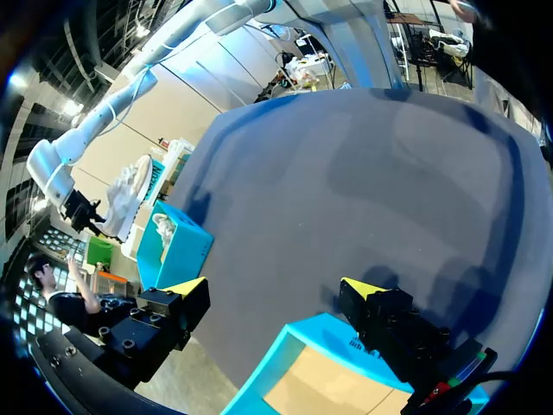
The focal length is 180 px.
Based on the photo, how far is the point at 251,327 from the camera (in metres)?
0.38

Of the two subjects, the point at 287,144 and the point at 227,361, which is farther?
the point at 287,144

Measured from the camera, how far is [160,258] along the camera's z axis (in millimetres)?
768

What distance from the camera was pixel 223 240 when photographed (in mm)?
543

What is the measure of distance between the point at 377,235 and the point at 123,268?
453.9 cm

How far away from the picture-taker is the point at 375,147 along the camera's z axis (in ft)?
1.20

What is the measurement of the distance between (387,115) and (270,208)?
0.42 m

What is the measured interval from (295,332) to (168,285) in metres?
0.46

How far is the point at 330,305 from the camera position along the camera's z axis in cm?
30.4

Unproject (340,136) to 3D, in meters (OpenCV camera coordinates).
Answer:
(0.176, -0.202, 0.436)

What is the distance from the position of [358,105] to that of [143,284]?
0.94m

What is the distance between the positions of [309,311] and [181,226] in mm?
404

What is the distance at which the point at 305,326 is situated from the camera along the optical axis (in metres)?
0.21

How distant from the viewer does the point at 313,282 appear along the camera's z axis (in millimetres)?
343

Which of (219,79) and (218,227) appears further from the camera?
(219,79)

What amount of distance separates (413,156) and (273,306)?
0.46 meters

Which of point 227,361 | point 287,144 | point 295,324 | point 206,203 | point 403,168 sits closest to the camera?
point 295,324

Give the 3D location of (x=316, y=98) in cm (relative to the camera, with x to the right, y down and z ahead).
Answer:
(15.1, -41.0, 55.6)

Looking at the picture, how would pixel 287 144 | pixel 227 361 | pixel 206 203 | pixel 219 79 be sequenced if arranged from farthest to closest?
pixel 219 79
pixel 206 203
pixel 287 144
pixel 227 361

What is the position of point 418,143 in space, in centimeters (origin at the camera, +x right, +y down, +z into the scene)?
(32.9, -15.5, 30.0)

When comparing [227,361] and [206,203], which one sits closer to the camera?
[227,361]

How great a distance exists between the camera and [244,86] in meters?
2.16

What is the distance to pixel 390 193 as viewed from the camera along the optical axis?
12.40 inches
